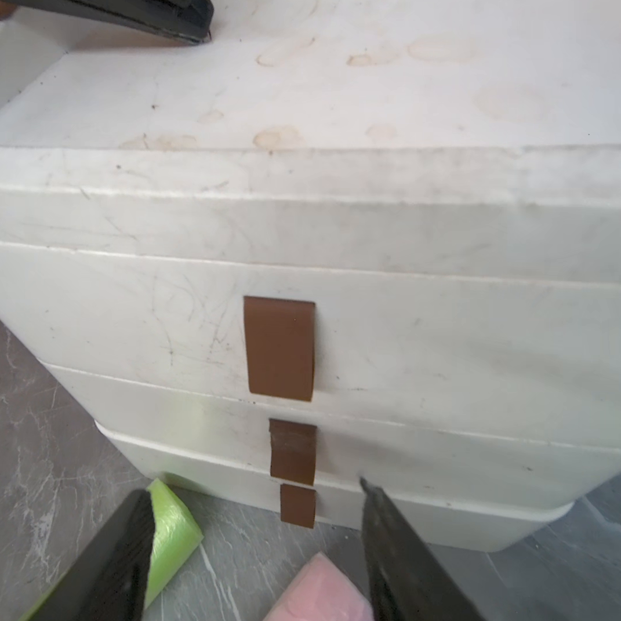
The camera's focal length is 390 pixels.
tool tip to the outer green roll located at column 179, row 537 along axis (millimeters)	85
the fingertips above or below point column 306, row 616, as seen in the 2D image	above
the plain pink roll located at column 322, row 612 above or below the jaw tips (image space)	below
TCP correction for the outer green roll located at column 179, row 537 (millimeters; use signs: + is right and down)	[-47, 144]
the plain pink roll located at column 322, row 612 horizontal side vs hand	right
